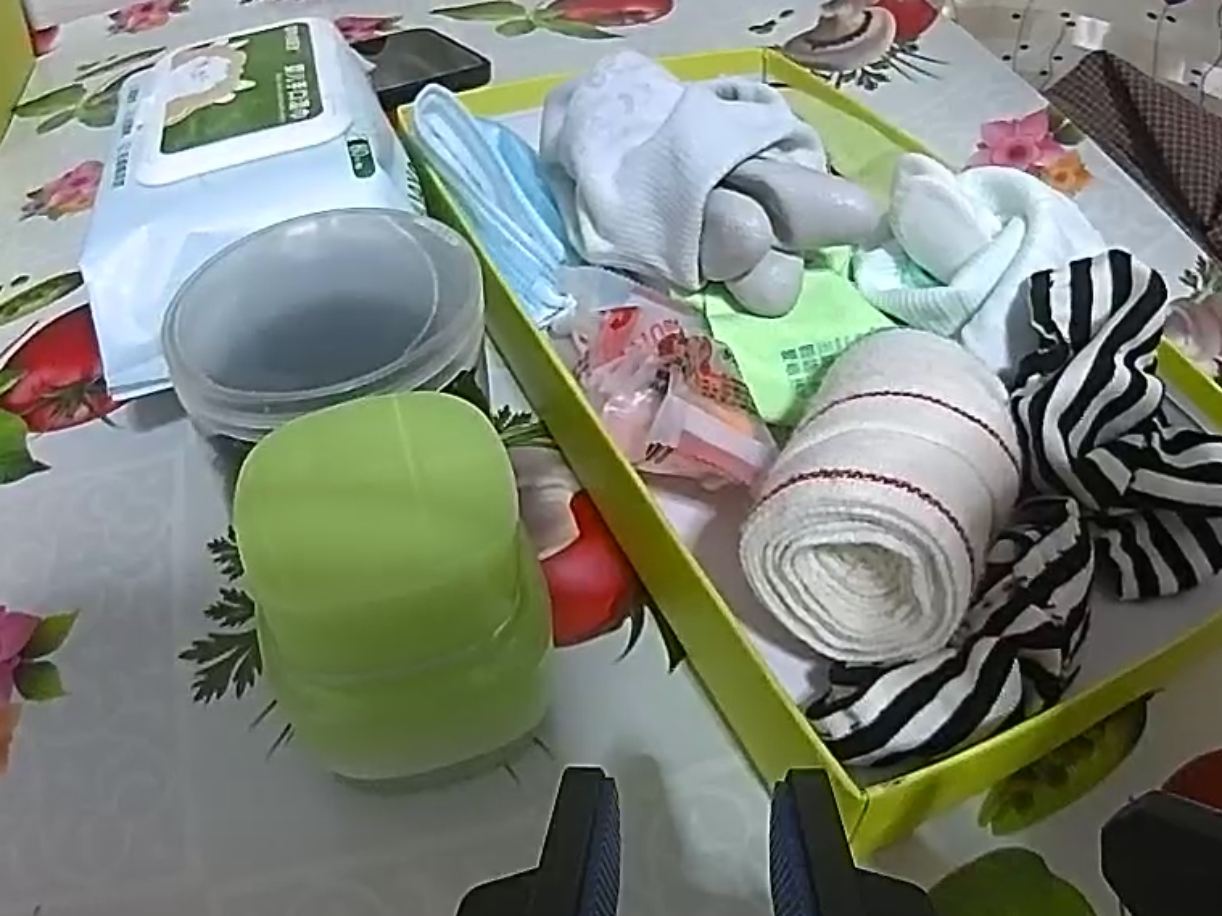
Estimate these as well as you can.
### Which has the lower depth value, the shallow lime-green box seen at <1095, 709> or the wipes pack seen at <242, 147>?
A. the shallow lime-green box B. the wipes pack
A

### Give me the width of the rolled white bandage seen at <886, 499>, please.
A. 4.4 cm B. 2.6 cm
A

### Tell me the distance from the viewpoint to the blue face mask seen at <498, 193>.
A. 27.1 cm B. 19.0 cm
A

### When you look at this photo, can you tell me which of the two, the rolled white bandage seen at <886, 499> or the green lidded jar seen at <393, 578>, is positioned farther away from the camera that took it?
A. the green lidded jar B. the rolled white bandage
B

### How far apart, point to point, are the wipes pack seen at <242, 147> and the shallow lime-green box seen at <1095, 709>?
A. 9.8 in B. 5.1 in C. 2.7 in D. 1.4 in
A

